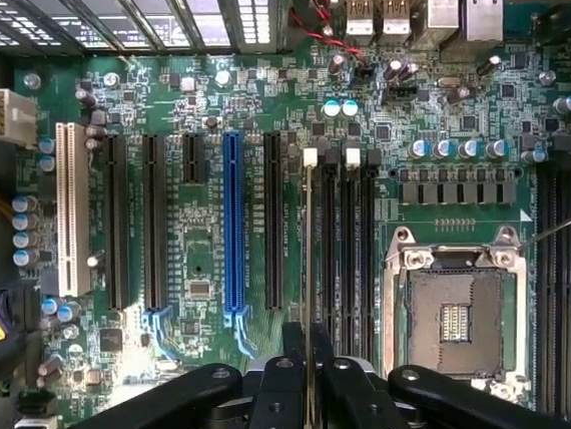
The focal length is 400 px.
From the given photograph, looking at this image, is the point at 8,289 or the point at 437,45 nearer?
the point at 8,289

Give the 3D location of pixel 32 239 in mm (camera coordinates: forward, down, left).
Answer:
(199, 13, 131)

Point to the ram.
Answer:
(307, 260)

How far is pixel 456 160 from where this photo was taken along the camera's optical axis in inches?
8.22

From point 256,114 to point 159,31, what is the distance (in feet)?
0.198

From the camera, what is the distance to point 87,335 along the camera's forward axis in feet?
0.675

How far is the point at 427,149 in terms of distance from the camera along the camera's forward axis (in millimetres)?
201

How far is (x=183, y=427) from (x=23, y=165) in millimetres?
178

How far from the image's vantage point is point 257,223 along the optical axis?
0.207 m

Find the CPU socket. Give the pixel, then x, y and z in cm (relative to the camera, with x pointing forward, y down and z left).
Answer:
(456,321), at (20.9, 5.6, -9.0)

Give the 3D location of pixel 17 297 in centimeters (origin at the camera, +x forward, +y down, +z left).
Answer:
(18.6, 4.0, 13.0)

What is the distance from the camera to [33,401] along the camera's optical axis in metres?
0.199

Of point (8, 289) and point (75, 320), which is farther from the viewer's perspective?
point (75, 320)

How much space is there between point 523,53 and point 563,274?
0.118 metres

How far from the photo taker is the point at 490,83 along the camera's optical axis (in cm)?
20.9

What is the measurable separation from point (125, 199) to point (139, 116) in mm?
44

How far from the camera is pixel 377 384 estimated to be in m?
0.104

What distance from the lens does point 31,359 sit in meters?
0.194

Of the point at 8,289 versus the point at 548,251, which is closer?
the point at 8,289
